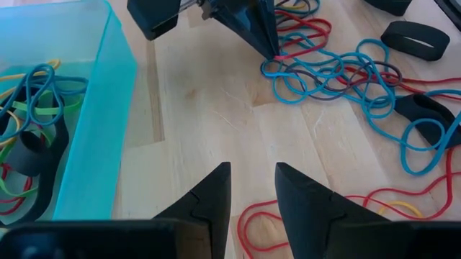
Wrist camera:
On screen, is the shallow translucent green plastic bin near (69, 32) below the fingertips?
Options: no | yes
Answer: no
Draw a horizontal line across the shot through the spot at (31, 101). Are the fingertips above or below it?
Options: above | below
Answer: below
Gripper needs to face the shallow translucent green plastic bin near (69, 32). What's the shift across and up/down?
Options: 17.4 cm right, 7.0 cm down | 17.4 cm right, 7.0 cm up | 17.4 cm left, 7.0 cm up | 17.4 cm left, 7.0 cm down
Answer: 17.4 cm left, 7.0 cm up
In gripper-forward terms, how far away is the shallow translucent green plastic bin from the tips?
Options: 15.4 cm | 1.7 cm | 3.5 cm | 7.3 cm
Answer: 15.4 cm
